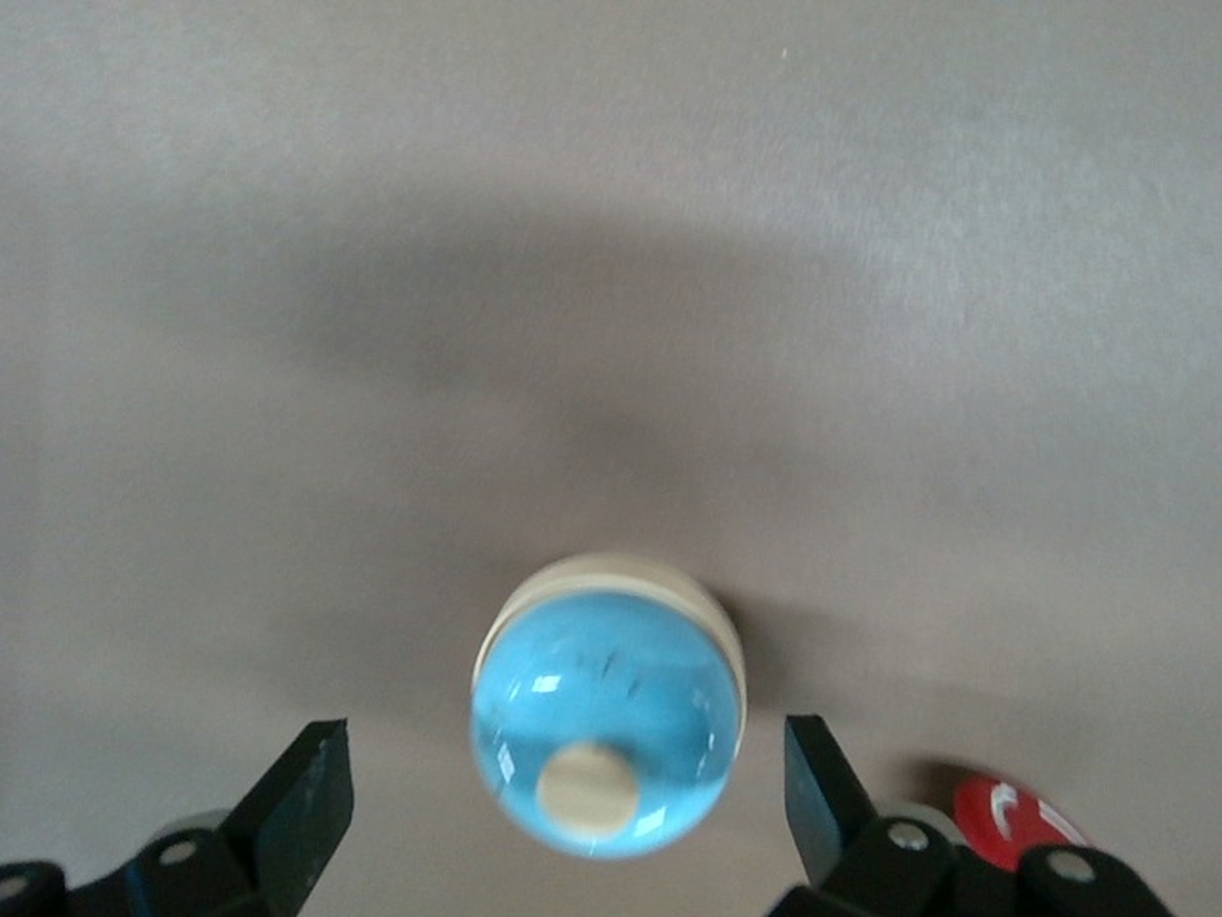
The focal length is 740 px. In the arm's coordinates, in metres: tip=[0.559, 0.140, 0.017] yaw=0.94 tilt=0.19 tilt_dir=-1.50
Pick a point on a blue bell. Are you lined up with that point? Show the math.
Blue bell: at (610, 719)
Spot straight below the gripper: (566, 730)
Offset right in the image ≈ 0.013 m
Offset up in the image ≈ 0.017 m
Image right, in the arm's axes = (cos(yaw), sin(yaw)) = (cos(0.94), sin(0.94)) = (0.590, 0.808)
Image up, in the arm's axes = (-sin(yaw), cos(yaw)) = (-0.808, 0.590)
Move = offset right * image right + offset up * image up = 0.013 * (0.590, 0.808) + 0.017 * (-0.808, 0.590) = (-0.006, 0.021) m
Target = tip + move = (0.559, 0.140) + (-0.006, 0.021) = (0.553, 0.161) m
Distance to move = sqrt((-0.006)^2 + 0.021^2) = 0.022 m
Lined up (within 0.02 m)? 0.022 >= 0.02, so no
